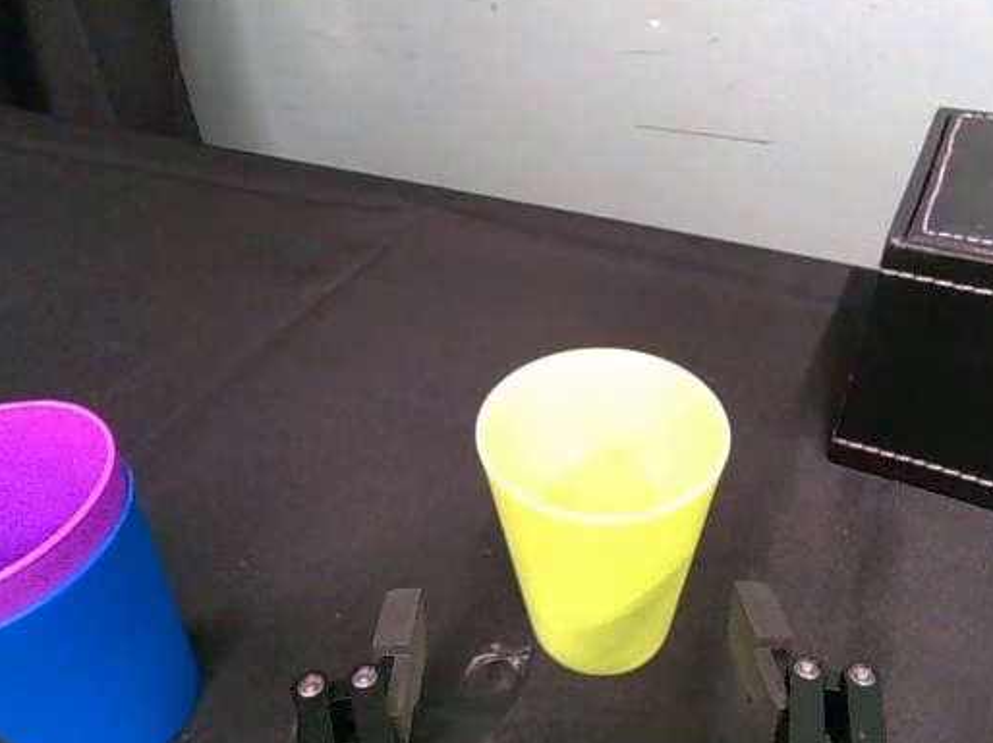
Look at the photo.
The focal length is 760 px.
Give me the range from the camera to the black leather tissue box.
Maybe 0.242 meters.
Do you know how wide the yellow-green cup near [605, 442] is?
Best guess: 0.055 meters.
How much does the yellow-green cup near [605, 442] measure along its longest side?
I'd say 0.088 meters.
How far do you reckon the black leather tissue box near [992, 396] is from the yellow-green cup near [605, 442]?
Best guess: 0.127 meters.
